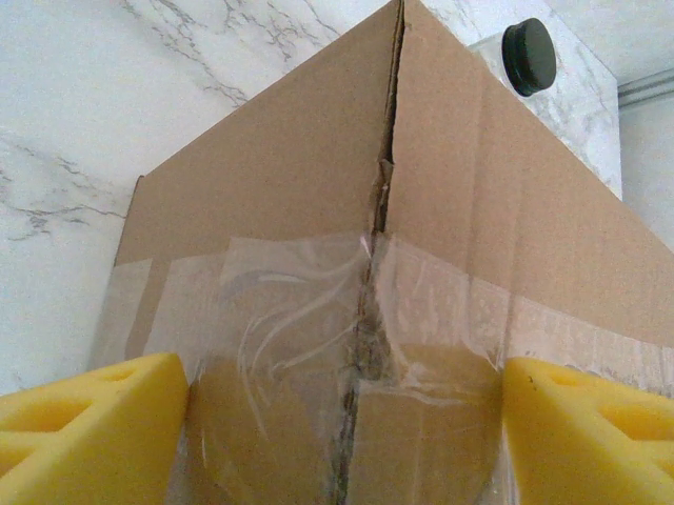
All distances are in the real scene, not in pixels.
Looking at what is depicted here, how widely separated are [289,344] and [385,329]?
0.019m

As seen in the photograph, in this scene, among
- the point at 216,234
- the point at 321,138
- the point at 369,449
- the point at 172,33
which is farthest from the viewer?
the point at 172,33

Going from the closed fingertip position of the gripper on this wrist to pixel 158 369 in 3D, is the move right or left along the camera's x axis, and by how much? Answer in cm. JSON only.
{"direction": "left", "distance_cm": 3.7}

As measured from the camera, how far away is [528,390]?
0.265ft

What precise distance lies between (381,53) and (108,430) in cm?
8.3

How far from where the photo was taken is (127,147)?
0.193 metres

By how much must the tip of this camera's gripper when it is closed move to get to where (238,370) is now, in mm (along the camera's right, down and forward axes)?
(-21, -5, -10)

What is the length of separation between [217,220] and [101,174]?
0.106 metres

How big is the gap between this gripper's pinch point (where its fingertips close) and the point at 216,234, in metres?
0.051

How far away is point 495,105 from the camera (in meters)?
0.097

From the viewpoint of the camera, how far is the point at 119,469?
0.230 ft

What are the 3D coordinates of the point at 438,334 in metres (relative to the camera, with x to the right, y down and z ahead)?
(0.019, 0.016, 0.077)

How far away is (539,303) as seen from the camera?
0.102 m

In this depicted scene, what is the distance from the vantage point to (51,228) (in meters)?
0.172

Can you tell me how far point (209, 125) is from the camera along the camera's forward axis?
220mm

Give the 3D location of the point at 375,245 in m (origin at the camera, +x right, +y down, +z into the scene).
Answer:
(0.007, -0.001, 0.069)

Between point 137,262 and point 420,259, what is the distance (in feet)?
0.412

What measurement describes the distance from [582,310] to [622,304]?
0.030 meters

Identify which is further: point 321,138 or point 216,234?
point 216,234

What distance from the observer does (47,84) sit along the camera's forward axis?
0.573 ft

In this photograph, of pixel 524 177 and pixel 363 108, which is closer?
pixel 363 108

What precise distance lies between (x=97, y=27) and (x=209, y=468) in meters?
0.199

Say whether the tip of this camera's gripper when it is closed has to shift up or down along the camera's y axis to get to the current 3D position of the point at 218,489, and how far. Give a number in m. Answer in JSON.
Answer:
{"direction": "down", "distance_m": 0.018}

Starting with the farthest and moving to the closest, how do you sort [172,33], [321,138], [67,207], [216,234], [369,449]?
[172,33], [67,207], [216,234], [321,138], [369,449]

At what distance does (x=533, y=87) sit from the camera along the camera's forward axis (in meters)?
0.245

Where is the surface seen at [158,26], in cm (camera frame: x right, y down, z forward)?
(-8.9, -11.3, 20.6)

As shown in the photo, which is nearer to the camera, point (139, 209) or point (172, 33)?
point (139, 209)
